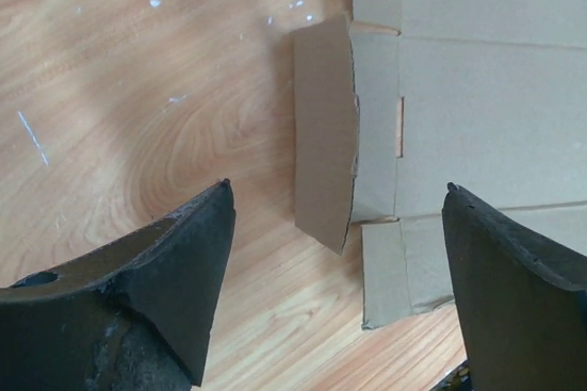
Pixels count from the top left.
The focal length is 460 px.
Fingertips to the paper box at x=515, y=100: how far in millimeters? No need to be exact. 146 mm
